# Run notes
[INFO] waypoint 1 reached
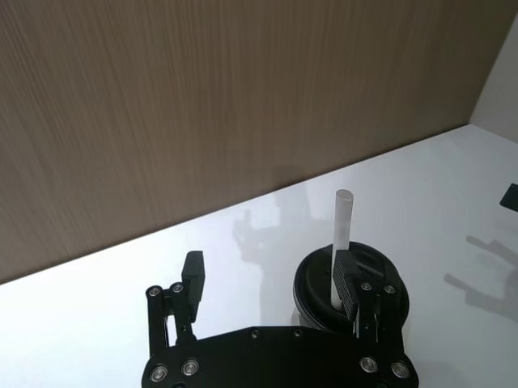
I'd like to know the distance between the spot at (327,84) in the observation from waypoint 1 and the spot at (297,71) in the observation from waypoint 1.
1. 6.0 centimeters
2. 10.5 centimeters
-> 1.
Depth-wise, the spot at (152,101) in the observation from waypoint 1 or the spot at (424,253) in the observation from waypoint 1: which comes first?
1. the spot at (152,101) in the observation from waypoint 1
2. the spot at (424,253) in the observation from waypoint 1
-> 1.
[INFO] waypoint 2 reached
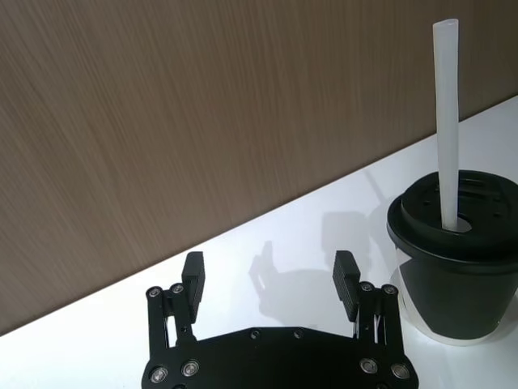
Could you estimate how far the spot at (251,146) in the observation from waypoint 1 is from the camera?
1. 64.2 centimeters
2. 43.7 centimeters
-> 2.
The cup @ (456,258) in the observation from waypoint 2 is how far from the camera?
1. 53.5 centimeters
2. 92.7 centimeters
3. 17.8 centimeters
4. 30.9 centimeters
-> 3.
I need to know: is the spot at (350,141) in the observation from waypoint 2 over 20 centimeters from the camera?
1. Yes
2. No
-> 1.
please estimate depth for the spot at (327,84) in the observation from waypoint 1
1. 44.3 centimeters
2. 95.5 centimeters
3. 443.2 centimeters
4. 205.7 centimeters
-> 1.
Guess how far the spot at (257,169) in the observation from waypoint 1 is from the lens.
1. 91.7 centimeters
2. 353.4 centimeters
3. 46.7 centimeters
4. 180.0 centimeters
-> 3.
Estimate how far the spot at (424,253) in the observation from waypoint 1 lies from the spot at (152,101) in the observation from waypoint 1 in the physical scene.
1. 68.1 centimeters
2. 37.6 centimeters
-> 2.
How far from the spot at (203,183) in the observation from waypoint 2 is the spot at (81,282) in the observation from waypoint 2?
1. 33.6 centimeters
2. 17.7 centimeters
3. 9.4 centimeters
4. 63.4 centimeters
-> 2.
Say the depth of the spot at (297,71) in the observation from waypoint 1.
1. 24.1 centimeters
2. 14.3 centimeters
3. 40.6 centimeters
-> 3.
